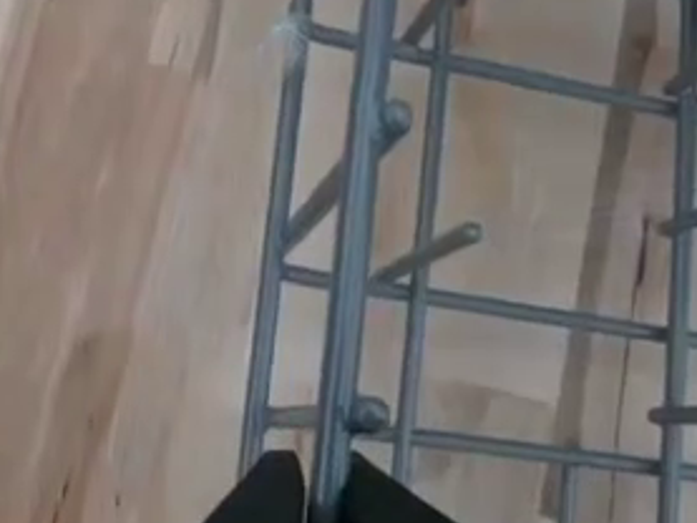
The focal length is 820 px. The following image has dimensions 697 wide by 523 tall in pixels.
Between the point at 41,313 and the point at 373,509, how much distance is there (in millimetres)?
145

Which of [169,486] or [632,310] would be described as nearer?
[169,486]

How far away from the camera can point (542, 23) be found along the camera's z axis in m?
0.26

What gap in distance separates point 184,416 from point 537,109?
0.443ft

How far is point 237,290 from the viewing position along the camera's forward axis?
0.22m

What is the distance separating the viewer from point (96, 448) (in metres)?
0.20

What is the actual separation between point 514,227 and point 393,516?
0.17 m

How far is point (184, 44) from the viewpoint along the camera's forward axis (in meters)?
0.23

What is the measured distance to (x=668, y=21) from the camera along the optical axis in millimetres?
267

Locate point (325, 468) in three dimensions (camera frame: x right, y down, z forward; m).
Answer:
(-0.003, 0.024, 0.093)

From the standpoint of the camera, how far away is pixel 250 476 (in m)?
0.09

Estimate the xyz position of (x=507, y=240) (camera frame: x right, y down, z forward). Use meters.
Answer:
(0.044, -0.005, 0.239)

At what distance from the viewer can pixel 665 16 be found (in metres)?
0.27

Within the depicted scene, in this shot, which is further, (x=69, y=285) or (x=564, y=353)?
(x=564, y=353)

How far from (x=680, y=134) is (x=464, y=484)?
0.12 meters

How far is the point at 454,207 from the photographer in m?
0.24

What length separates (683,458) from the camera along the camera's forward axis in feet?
0.79

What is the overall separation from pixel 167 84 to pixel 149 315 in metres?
0.07

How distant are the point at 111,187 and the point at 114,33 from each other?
4.4 cm

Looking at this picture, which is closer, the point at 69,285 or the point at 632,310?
the point at 69,285

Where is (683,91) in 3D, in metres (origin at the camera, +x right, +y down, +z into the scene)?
(0.091, -0.046, 0.244)
